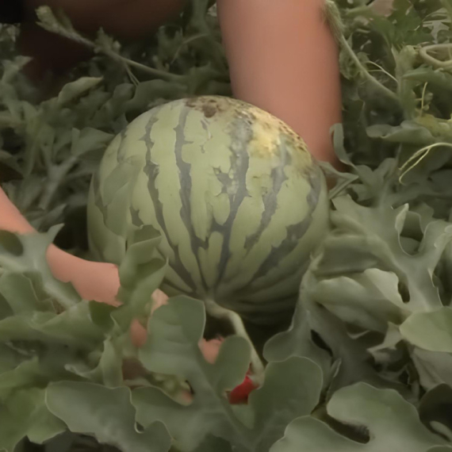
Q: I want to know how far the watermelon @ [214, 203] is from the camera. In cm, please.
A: about 83.1 cm
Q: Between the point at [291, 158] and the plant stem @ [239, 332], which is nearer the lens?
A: the plant stem @ [239, 332]
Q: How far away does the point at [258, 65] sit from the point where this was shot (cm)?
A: about 102.5 cm
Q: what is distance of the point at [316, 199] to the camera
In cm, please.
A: about 88.2 cm
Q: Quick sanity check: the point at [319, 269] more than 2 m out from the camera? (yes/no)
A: no
